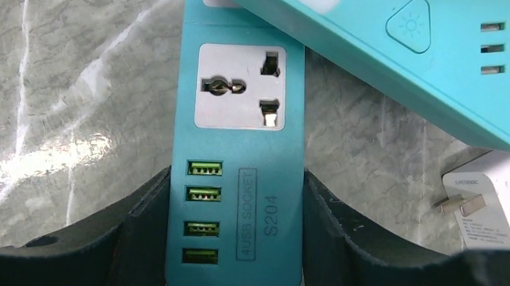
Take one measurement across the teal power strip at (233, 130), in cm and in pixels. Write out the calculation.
Real span ≈ 4.6 cm
Opposite edges: (175, 129), (303, 133)
Span in the image = √((303 − 175)² + (133 − 129)²) = 128 px
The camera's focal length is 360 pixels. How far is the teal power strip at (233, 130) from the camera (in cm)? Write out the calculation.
Depth = focal length × real span ÷ span in the image = 360 × 4.6 ÷ 128 = 12.9 cm
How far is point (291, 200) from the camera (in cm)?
12.7
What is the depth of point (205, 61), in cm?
13.4
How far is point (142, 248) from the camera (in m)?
0.098
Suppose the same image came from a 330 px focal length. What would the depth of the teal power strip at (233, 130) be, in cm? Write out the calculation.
Depth = focal length × real span ÷ span in the image = 330 × 4.6 ÷ 128 = 11.9 cm
